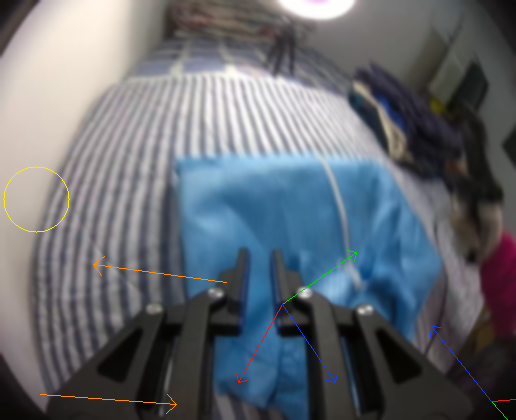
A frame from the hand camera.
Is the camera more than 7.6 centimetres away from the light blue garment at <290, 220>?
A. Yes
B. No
A
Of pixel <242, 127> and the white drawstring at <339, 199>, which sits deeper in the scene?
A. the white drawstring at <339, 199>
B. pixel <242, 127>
B
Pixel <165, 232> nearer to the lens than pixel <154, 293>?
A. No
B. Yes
A
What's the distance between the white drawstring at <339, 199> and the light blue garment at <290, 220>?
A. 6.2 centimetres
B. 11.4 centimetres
A
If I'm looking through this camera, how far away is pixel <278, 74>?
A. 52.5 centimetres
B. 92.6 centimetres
A
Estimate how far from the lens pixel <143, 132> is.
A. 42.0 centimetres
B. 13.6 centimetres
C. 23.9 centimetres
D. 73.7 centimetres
C
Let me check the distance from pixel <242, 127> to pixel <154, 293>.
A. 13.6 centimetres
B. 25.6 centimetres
B
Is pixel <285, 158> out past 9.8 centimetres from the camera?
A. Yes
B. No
A
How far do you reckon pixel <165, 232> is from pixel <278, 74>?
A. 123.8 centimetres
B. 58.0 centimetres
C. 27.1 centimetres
B
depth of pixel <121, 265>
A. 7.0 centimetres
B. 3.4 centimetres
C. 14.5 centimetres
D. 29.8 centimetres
C
